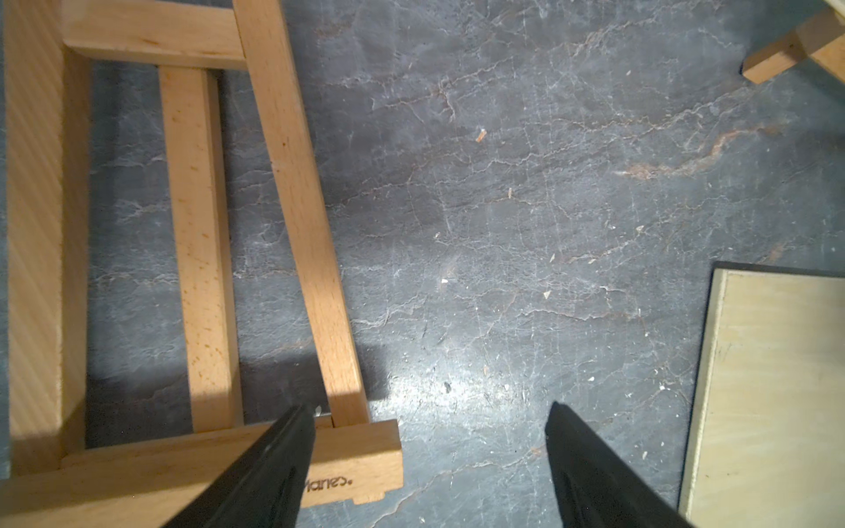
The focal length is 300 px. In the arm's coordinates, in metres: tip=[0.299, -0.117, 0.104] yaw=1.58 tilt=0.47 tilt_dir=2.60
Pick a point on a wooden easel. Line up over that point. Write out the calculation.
Wooden easel: at (130, 485)
Going straight down, the gripper lands at: (389, 331)
Gap right in the image ≈ -0.114 m
Gap up in the image ≈ -0.041 m
Image right, in the arm's axes = (cos(yaw), sin(yaw)) = (cos(1.58), sin(1.58)) = (-0.009, 1.000)
Image up, in the arm's axes = (-sin(yaw), cos(yaw)) = (-1.000, -0.009)
Move = gap right × image right + gap up × image up = -0.114 × (-0.009, 1.000) + (-0.041) × (-1.000, -0.009) = (0.042, -0.114) m
New position = tip + move = (0.299, -0.117) + (0.042, -0.114) = (0.341, -0.231) m
Length of the move = √(0.042² + (-0.114)²) = 0.121 m
Lined up before the move (within 0.02 m)? 0.121 ≥ 0.02, so no
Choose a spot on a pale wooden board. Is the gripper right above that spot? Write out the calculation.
Pale wooden board: at (764, 470)
Going straight down, the gripper lands at: (389, 331)
Gap right in the image ≈ 0.339 m
Gap up in the image ≈ -0.146 m
Image right, in the arm's axes = (cos(yaw), sin(yaw)) = (cos(1.58), sin(1.58)) = (-0.009, 1.000)
Image up, in the arm's axes = (-sin(yaw), cos(yaw)) = (-1.000, -0.009)
Move = gap right × image right + gap up × image up = 0.339 × (-0.009, 1.000) + (-0.146) × (-1.000, -0.009) = (0.143, 0.340) m
New position = tip + move = (0.299, -0.117) + (0.143, 0.340) = (0.442, 0.223) m
Length of the move = √(0.143² + 0.340²) = 0.369 m
Lined up (within 0.02 m)? 0.369 ≥ 0.02, so no
